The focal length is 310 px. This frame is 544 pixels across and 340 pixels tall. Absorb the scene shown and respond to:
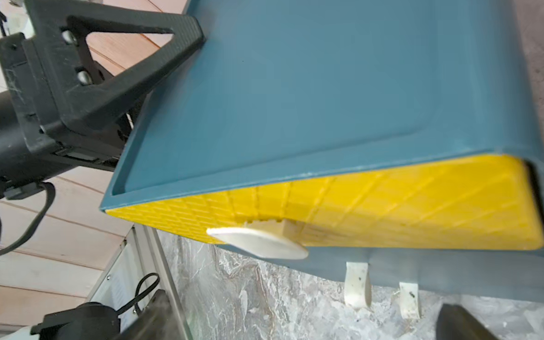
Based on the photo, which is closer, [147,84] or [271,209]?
[271,209]

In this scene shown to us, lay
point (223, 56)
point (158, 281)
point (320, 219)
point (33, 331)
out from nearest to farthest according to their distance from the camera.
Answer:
point (320, 219) → point (223, 56) → point (33, 331) → point (158, 281)

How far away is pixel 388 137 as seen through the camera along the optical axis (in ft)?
0.22

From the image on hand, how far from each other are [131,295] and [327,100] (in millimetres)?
594

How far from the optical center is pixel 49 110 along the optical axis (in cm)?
16.1

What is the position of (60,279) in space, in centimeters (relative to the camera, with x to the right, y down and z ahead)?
(-39.2, 18.9, 64.7)

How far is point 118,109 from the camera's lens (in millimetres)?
169

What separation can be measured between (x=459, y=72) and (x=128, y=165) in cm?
14.8

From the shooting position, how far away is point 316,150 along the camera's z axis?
82mm

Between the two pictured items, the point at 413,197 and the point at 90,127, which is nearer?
the point at 413,197

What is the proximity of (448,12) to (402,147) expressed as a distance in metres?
0.04

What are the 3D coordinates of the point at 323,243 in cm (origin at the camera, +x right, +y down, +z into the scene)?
(2.3, 2.9, 13.5)

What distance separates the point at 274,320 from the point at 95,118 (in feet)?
0.90

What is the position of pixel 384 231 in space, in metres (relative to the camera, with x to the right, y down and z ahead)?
(0.039, 0.020, 0.105)

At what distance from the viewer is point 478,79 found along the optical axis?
56 mm

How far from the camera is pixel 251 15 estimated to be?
145 millimetres

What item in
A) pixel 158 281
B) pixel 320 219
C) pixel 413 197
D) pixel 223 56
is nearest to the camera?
pixel 413 197

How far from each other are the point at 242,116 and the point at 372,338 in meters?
0.24

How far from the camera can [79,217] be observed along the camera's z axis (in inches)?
24.16

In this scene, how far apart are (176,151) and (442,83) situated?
0.11 metres

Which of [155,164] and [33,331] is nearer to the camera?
[155,164]

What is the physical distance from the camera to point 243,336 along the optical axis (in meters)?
0.38

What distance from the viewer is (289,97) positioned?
3.97 inches
